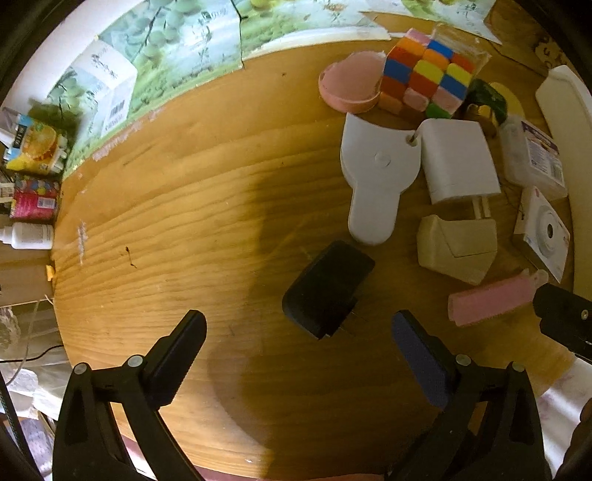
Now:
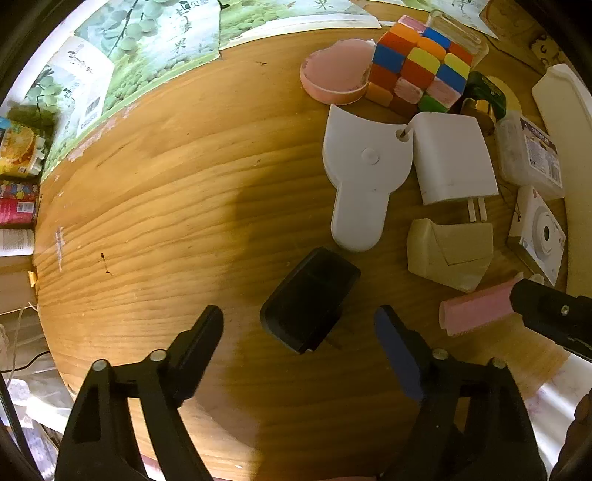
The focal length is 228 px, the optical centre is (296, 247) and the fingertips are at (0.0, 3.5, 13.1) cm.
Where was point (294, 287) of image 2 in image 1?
[314, 275]
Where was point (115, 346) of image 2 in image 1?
[134, 337]
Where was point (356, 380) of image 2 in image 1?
[369, 370]
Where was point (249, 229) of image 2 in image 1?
[273, 224]
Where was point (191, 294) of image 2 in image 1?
[216, 286]
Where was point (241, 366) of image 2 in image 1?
[260, 355]
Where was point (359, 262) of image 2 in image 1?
[373, 254]
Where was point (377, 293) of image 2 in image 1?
[390, 285]
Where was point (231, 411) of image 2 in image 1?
[247, 401]
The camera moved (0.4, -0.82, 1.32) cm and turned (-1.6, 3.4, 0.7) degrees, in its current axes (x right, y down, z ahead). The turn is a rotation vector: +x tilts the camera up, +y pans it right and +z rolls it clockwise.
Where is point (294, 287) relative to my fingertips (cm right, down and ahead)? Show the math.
Match in image 1: (314, 275)
Lens distortion: small
Without the rotation = (314, 275) rotated by (1.6, -3.4, -0.7) degrees = (301, 268)
Shift in y = 268 - 287 = -19 px
Pixels from centre = 268 - 247 = 21 px
Depth = (focal length * move down - pixels from centre * move ahead) / shift = (228 * (-0.82) - 21 * 1.32) / (-19) = (-186.96 - 27.72) / (-19) = -214.68 / (-19) = 11.3 cm
Right of the camera = (x - centre x) * depth / focal length = (294 - 296) * 11.3 / 228 = -0.1 cm
Down from the camera = (y - centre y) * depth / focal length = (287 - 247) * 11.3 / 228 = 2.0 cm
From the fingertips = (right, down, depth) - fingertips = (-0.1, 2.0, 11.3) - (0.0, 3.5, 13.1) = (-0.1, -1.5, -1.8) cm
If I closed now, would that point be between the fingertips? no
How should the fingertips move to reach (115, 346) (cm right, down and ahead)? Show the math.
Match in image 1: (134, 337)
Lens distortion: too large to triangulate
Estimated depth ≈ 15.8 cm
Right of the camera ≈ -18.2 cm
Down from the camera ≈ 9.9 cm
From the fingertips = (right, down, depth) - fingertips = (-18.2, 9.9, 15.8) - (0.0, 3.5, 13.1) = (-18.2, 6.4, 2.7) cm
If I closed now, would that point be between the fingertips? no
